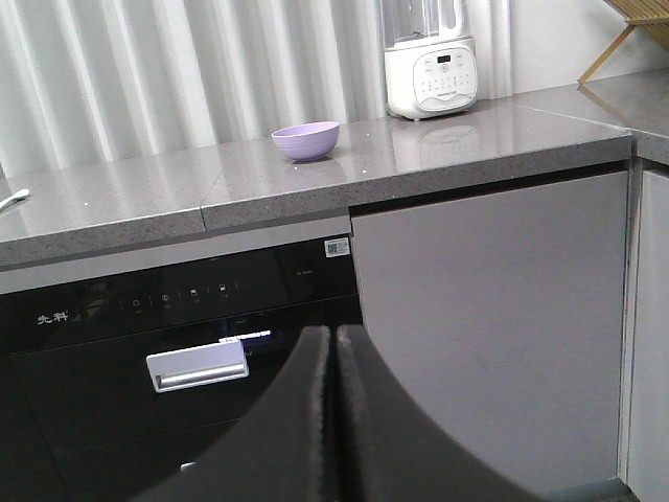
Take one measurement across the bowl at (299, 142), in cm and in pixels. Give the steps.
Actual size ≈ 11.3 cm
Edge pixels: (277, 146), (336, 138)
Size in the image = sqrt((336 - 277)^2 + (146 - 138)^2) = 60 px
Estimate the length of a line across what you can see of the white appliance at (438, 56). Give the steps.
Actual size ≈ 21.4 cm
Edge pixels: (384, 60), (474, 55)
Size in the image = sqrt((474 - 384)^2 + (60 - 55)^2) = 90 px
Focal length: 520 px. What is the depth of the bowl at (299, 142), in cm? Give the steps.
Depth = focal length * actual size / size in the image = 520 * 11.3 / 60 = 97.9 cm
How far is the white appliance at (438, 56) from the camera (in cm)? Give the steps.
Depth = focal length * actual size / size in the image = 520 * 21.4 / 90 = 123.6 cm
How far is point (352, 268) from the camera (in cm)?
88.5
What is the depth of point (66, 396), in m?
0.92
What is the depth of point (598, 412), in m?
1.03
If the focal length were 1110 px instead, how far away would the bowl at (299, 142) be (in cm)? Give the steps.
Depth = focal length * actual size / size in the image = 1110 * 11.3 / 60 = 209.1 cm
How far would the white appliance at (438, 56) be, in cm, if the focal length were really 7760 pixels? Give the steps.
Depth = focal length * actual size / size in the image = 7760 * 21.4 / 90 = 1845.2 cm
